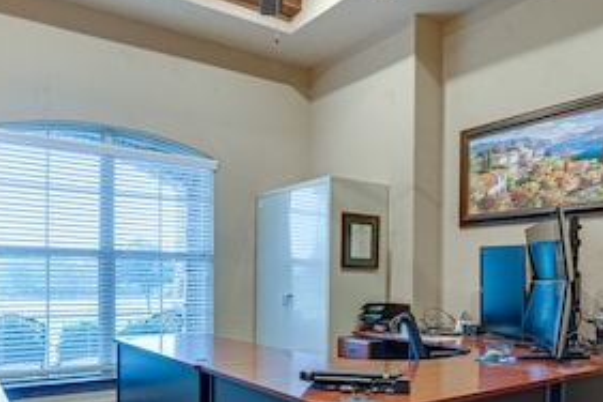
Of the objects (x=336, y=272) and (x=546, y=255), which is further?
(x=336, y=272)

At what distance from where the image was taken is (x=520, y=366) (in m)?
2.72

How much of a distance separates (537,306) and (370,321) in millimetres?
1691

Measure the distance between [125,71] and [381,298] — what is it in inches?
112

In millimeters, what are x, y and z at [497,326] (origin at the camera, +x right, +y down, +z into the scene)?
(1337, 856, 3737)

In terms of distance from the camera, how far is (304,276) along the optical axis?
15.8 ft

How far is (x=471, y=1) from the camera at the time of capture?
4.57 metres

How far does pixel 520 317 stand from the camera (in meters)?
3.46

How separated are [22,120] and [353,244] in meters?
2.67

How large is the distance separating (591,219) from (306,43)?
10.1ft

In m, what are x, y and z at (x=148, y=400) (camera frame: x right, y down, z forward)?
(-0.89, 1.19, 3.34)

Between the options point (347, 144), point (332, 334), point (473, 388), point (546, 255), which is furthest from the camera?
point (347, 144)

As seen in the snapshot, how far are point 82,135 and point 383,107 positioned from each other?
2.49 meters

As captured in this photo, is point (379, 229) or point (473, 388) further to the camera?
point (379, 229)

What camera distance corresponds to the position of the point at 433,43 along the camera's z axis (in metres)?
4.91

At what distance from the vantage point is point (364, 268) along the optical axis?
185 inches

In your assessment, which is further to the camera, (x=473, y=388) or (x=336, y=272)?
(x=336, y=272)

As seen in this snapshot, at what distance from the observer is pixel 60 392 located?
179 inches

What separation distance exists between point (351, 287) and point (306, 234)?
0.60 meters

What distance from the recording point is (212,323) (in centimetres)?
530

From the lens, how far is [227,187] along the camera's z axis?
218 inches

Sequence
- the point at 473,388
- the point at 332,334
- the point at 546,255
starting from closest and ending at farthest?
the point at 473,388, the point at 546,255, the point at 332,334

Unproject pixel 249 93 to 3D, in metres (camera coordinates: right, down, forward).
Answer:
(-0.47, -0.98, 5.80)
